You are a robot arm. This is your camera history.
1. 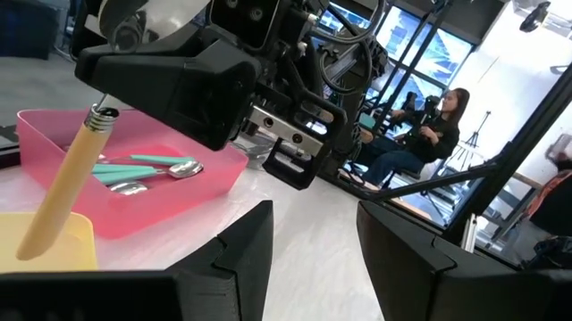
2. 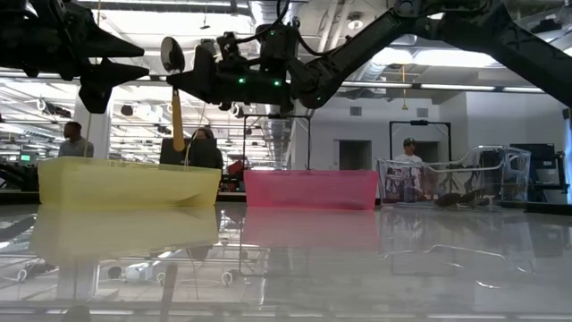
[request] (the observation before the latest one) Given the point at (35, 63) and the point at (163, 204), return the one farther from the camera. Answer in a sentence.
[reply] Of the point at (35, 63) and the point at (163, 204), the more distant from the viewpoint is the point at (35, 63).
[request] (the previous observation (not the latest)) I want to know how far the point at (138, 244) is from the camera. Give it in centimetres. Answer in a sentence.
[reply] Measured from the camera, the point at (138, 244) is 32 cm away.
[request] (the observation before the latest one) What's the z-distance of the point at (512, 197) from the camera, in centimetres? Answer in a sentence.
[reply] The point at (512, 197) lies at roughly 333 cm from the camera.
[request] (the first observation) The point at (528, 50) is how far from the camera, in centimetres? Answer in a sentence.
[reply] Looking through the camera, the point at (528, 50) is about 349 cm away.
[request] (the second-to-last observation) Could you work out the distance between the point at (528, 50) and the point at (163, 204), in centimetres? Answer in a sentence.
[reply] The 3D distance between the point at (528, 50) and the point at (163, 204) comes to 461 cm.
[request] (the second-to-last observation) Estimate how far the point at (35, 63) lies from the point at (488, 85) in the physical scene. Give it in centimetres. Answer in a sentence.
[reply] From the point at (488, 85) to the point at (35, 63) it is 492 cm.
